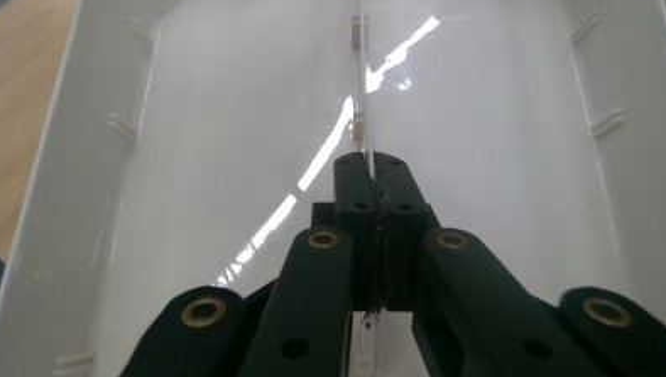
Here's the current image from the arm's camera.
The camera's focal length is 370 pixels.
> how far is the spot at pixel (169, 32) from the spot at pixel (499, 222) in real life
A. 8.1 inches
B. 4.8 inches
A
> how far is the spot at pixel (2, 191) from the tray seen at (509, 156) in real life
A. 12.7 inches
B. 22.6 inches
A
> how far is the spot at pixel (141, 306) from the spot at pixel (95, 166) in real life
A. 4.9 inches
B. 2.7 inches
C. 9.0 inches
B
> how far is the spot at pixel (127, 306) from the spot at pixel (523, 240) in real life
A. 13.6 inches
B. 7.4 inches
B
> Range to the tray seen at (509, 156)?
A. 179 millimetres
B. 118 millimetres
A
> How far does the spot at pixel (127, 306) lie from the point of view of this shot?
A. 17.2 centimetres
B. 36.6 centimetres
A
